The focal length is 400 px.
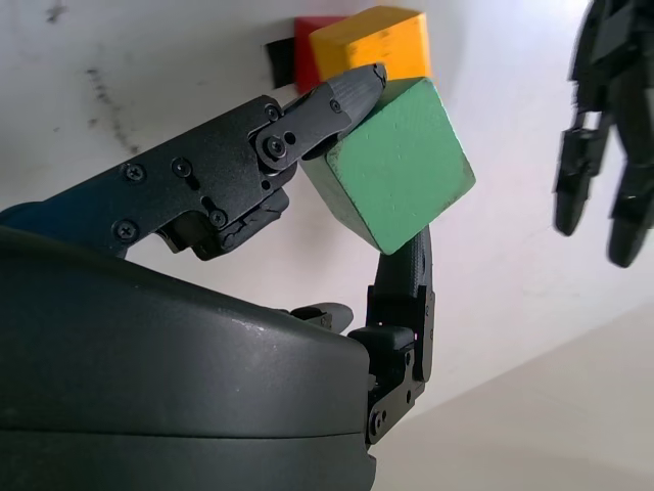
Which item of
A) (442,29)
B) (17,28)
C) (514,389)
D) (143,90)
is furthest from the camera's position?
(514,389)

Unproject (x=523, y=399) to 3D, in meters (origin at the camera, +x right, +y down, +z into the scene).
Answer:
(0.323, 0.263, 0.685)

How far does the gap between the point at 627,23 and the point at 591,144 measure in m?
0.094

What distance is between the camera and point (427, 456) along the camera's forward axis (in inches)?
25.74

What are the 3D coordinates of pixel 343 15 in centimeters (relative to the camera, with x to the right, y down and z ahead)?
(0.6, -15.6, 27.0)

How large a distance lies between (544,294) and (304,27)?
51.1 centimetres

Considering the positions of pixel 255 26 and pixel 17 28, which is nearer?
pixel 17 28

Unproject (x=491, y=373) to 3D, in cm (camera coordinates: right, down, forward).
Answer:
(25.8, 21.1, 66.3)

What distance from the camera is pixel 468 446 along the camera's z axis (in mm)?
658

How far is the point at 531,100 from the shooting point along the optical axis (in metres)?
0.379

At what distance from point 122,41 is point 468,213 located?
342mm

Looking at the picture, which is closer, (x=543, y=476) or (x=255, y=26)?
(x=255, y=26)

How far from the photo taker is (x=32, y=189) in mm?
255

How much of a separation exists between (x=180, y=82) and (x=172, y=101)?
14 mm

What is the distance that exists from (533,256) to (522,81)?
244 mm

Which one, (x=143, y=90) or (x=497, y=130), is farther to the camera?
(x=497, y=130)

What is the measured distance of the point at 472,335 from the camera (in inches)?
22.47

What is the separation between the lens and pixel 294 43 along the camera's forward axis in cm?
26.8

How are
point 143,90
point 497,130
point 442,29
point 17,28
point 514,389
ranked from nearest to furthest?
point 17,28 → point 143,90 → point 442,29 → point 497,130 → point 514,389

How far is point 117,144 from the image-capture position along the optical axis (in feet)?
0.854

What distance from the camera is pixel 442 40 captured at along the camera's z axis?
311 millimetres

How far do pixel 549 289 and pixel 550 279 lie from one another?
0.93 inches

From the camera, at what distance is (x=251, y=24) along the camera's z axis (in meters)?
0.252
